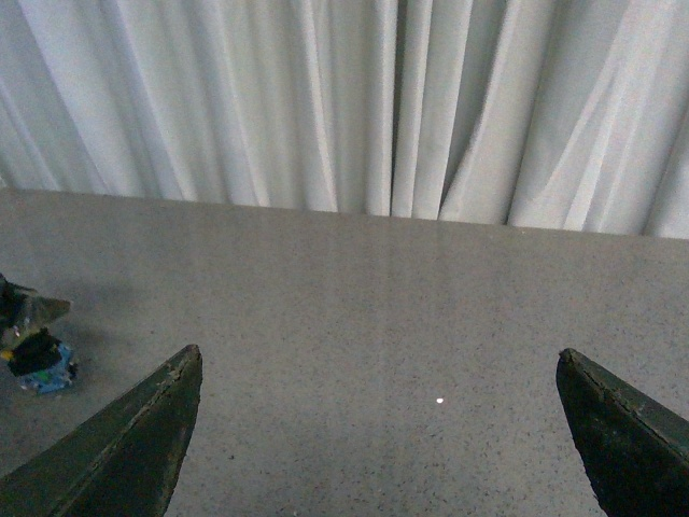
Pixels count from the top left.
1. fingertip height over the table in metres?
About 0.237 m
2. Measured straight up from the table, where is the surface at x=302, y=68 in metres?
About 0.220 m
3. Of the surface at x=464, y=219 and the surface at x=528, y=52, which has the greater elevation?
The surface at x=528, y=52
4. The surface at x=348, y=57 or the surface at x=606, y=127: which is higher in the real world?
The surface at x=348, y=57
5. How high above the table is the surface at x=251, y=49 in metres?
About 0.239 m
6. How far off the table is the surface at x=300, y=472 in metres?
About 0.000 m
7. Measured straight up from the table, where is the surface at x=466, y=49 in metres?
About 0.244 m
